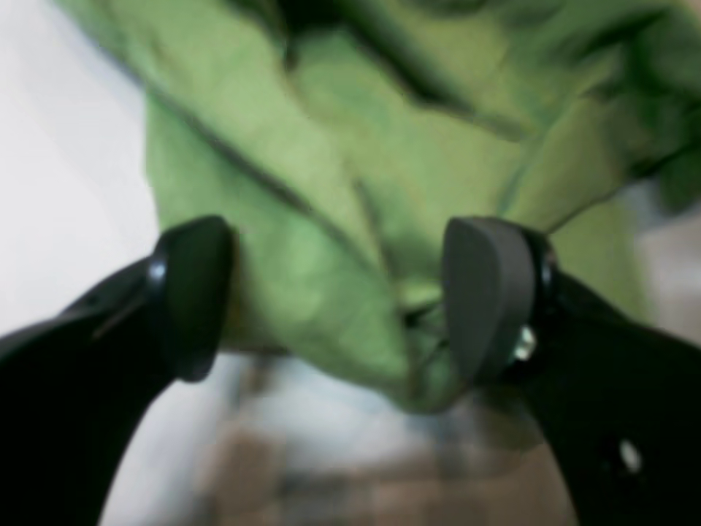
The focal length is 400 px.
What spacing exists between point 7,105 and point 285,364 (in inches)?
4.70

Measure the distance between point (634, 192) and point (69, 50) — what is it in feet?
1.147

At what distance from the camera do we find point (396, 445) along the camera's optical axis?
16.4 cm

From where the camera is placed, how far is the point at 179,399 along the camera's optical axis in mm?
127

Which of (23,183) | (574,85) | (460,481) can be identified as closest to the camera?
(23,183)

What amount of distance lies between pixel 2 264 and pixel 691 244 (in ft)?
1.432

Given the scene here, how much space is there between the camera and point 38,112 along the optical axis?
0.119m

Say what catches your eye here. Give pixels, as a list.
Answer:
- shirt [333, 220]

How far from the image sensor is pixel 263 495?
0.443 feet

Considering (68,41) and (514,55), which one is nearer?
(68,41)

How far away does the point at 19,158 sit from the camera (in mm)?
115

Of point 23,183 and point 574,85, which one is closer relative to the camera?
point 23,183

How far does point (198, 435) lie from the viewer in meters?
0.129

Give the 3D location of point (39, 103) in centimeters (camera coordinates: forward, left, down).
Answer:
(11.9, 9.6, -4.9)

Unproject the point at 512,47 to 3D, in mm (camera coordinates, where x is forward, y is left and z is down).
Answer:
(224, -90, -120)

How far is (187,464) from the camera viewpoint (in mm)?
126

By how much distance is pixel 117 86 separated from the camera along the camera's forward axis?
0.426 feet
